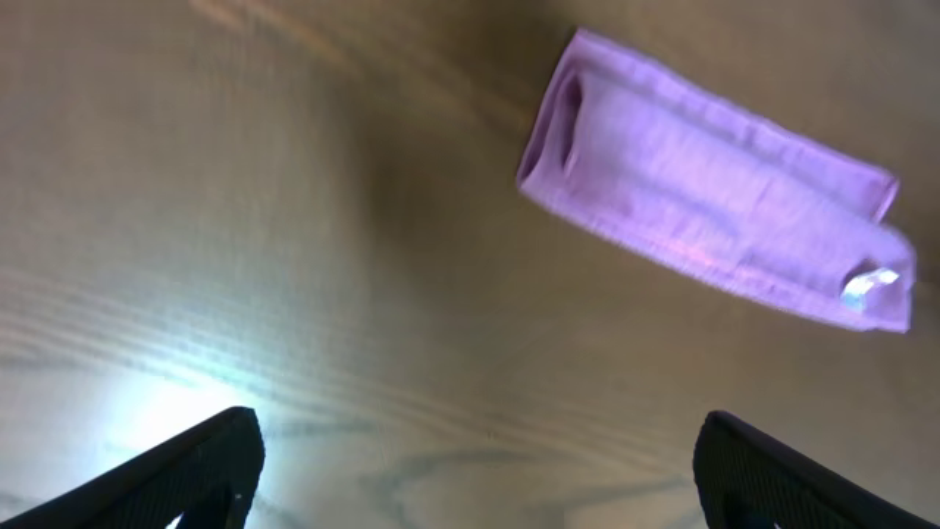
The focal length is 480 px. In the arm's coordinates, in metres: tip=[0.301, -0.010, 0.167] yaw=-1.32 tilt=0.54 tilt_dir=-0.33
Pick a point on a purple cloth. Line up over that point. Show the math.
Purple cloth: at (670, 171)
Where the gripper would land: (369, 321)
Gap right in the image ≈ 0.175 m
Gap up in the image ≈ 0.089 m
Image right, in the arm's axes = (cos(yaw), sin(yaw)) = (cos(-1.32), sin(-1.32)) = (0.248, -0.969)
Image up, in the arm's axes = (-sin(yaw), cos(yaw)) = (0.969, 0.248)
Move = gap right × image right + gap up × image up = 0.175 × (0.248, -0.969) + 0.089 × (0.969, 0.248) = (0.130, -0.148) m
Target = tip + move = (0.301, -0.010) + (0.130, -0.148) = (0.431, -0.158) m
Distance to move = √(0.130² + (-0.148)²) = 0.197 m
Lined up to begin with (within 0.02 m)? 0.197 ≥ 0.02, so no
